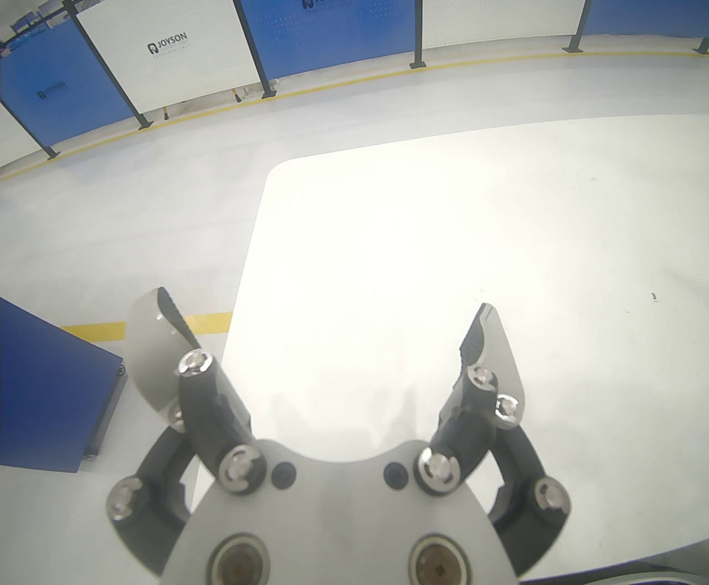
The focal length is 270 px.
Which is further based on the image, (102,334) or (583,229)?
(102,334)

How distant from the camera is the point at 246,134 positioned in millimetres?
2220

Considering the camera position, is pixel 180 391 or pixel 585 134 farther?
pixel 585 134

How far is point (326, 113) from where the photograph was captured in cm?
216.4

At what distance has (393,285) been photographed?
328 millimetres

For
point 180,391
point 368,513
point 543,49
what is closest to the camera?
point 368,513

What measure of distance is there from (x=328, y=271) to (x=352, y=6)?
2873mm

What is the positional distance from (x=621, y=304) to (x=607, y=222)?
133mm

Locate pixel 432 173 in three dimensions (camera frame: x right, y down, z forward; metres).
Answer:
(0.150, -0.200, 0.444)

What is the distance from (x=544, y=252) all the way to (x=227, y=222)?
5.457 ft

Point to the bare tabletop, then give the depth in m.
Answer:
(443,221), 0.377 m

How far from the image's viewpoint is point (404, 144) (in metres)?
0.506

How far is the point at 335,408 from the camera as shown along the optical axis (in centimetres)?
26.0

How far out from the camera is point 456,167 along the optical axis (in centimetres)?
44.5

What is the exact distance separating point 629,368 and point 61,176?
422.8cm

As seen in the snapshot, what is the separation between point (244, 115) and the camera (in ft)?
8.039

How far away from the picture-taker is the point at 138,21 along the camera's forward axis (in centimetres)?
199.4

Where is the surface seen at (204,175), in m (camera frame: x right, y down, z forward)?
(-1.063, -0.886, 1.973)
